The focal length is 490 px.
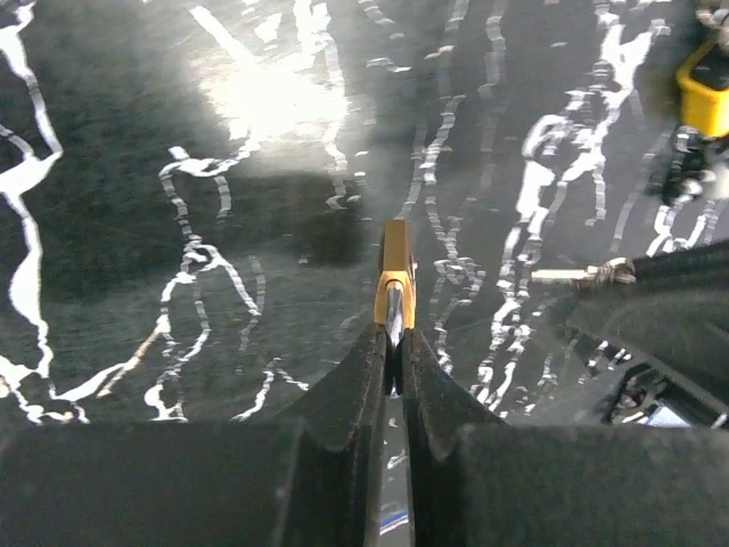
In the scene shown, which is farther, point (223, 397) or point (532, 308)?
point (532, 308)

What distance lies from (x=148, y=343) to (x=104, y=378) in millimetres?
19

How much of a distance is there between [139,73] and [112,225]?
0.043m

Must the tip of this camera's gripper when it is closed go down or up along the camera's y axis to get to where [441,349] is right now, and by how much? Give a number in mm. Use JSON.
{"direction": "down", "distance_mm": 21}

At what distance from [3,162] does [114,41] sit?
0.040 meters

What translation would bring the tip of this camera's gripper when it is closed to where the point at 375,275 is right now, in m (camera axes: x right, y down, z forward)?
(-0.004, -0.018, 0.057)

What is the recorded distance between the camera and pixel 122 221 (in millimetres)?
146

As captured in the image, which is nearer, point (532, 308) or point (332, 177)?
point (332, 177)

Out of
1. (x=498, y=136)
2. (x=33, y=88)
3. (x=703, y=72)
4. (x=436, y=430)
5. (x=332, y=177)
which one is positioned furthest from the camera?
(x=703, y=72)

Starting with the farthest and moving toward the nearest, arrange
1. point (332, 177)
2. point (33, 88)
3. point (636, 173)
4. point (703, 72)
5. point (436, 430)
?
point (636, 173), point (703, 72), point (332, 177), point (33, 88), point (436, 430)

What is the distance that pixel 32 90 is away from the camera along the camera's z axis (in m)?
0.120

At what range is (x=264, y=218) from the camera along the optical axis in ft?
0.547

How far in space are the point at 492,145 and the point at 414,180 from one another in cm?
3.8

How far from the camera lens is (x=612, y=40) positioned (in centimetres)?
19.7

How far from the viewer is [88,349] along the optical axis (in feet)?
0.532

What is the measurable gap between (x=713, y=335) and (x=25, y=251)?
195mm

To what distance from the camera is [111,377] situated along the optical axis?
17.2 cm

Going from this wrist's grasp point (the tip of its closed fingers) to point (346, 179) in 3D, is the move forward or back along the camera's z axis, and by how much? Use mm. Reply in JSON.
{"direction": "forward", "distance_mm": 25}

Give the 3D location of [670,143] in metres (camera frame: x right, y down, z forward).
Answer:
(0.170, -0.072, 0.260)

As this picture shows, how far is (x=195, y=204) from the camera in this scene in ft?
0.502

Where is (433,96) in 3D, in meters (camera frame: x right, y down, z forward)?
(0.025, -0.062, 0.172)

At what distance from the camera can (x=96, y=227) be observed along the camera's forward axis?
0.469 feet

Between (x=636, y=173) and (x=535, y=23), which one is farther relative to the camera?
(x=636, y=173)

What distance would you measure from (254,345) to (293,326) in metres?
0.017

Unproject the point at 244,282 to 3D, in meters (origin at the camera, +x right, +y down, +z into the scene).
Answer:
(-0.042, 0.003, 0.176)

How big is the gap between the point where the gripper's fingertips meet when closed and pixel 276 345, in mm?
68

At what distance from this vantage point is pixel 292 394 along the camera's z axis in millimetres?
220
